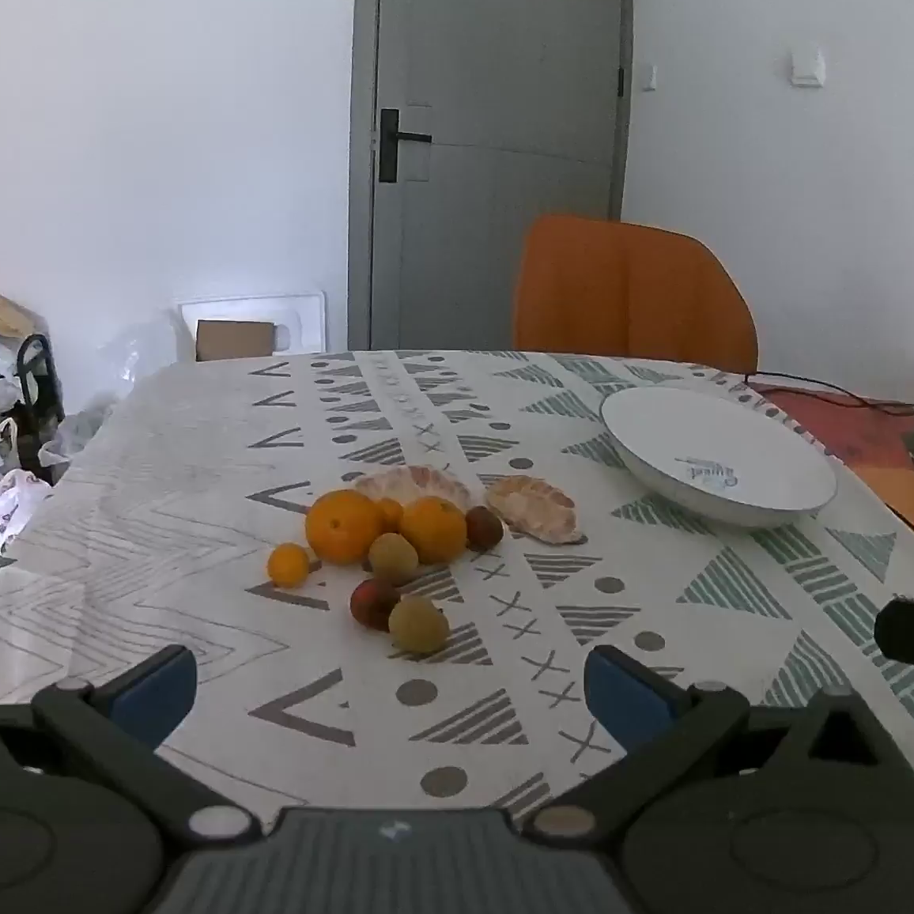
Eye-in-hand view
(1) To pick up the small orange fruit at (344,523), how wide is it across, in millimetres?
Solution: Roughly 39 mm.
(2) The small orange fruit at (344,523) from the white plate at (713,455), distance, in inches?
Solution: Roughly 13.2 in.
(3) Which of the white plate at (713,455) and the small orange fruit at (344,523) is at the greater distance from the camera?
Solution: The white plate.
